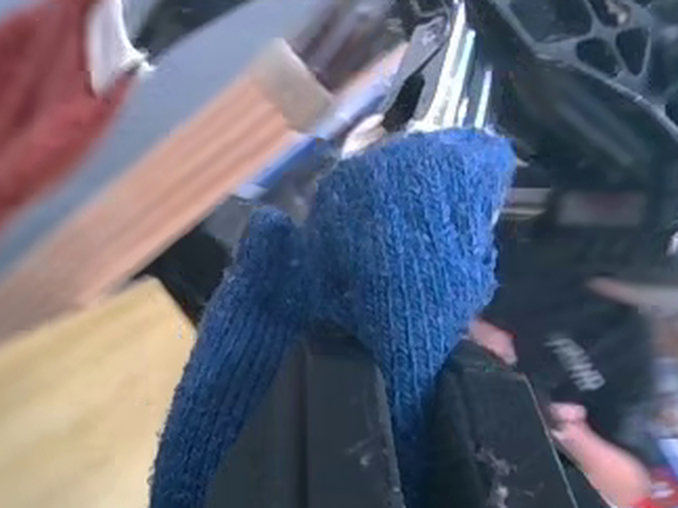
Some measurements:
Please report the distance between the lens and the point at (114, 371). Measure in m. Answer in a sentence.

From the lens, the point at (114, 371) is about 0.507 m away.

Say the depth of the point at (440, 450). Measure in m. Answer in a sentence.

Looking through the camera, the point at (440, 450) is about 0.074 m away.

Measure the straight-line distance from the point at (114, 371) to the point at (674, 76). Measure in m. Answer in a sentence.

The real-world distance between the point at (114, 371) and the point at (674, 76) is approximately 0.421 m.

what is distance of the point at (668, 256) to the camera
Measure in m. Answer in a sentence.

As far as I can tell, the point at (668, 256) is 0.166 m from the camera.

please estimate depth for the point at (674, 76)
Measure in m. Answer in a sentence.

The distance between the lens and the point at (674, 76) is 0.152 m.

